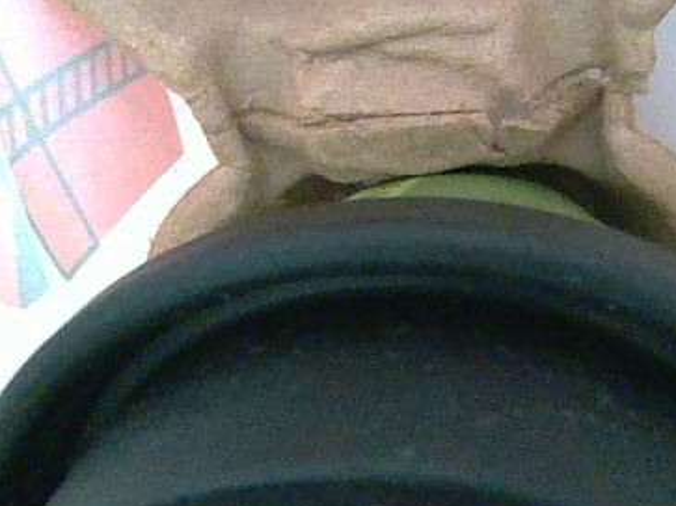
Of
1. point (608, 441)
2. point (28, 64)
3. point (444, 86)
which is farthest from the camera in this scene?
point (28, 64)

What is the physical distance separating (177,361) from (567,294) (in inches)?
1.36

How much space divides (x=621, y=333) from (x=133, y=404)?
0.04 meters

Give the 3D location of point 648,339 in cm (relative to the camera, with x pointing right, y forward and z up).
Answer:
(2.7, 6.1, -0.8)

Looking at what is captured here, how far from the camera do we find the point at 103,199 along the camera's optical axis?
167mm

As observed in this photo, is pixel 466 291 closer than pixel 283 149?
Yes

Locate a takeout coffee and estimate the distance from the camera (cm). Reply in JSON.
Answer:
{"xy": [453, 404], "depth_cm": 5.1}

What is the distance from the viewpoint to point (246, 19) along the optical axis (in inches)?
4.78

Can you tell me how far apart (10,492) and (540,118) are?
0.09 meters

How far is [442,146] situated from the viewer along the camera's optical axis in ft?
0.38

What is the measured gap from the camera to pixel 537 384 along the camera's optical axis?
5.4cm

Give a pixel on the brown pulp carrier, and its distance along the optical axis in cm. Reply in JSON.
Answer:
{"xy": [380, 67], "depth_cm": 11.5}

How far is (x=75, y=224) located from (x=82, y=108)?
2.7cm

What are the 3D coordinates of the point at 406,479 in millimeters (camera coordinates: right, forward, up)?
(4, 47, -14)

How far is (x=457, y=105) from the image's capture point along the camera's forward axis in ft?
0.37

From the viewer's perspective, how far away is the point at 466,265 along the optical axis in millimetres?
60

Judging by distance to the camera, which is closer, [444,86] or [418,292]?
[418,292]

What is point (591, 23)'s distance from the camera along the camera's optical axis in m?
0.11

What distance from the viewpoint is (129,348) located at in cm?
6.8
